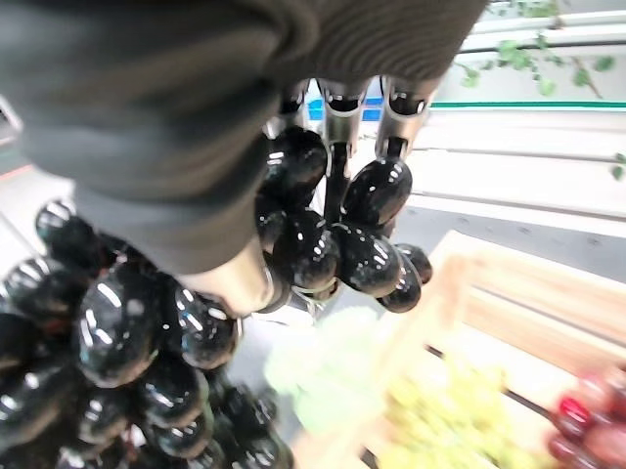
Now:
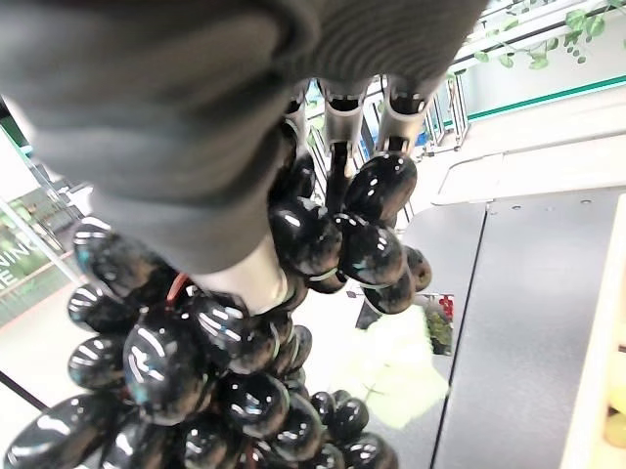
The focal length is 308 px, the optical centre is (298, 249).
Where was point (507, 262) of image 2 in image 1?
hidden
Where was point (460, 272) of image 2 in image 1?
hidden
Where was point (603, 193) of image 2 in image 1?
[486, 228]
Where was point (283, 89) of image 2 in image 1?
on the gripper
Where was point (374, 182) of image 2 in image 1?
moved
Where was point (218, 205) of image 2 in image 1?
on the gripper
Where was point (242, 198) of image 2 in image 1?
on the gripper
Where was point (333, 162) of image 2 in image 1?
on the gripper
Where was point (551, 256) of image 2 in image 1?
hidden
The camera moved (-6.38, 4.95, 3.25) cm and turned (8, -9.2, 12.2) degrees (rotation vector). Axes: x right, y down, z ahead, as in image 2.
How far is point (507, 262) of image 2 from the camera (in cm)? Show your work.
Match in image 1: hidden, so can't triangulate
Depth ~ 51.2 cm
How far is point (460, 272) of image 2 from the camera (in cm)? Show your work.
Match in image 1: hidden, so can't triangulate
Depth ~ 54.1 cm
